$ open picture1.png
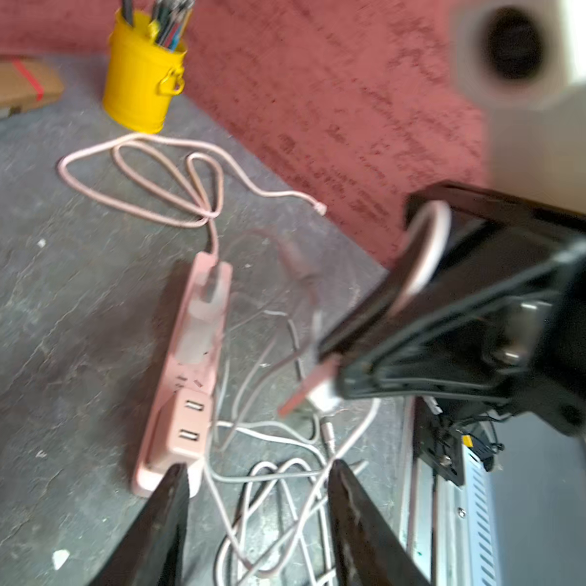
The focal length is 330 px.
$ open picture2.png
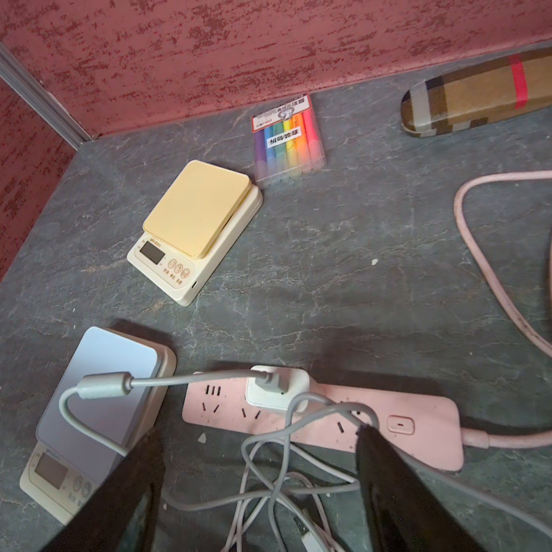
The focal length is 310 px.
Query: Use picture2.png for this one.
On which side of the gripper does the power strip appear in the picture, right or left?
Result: right
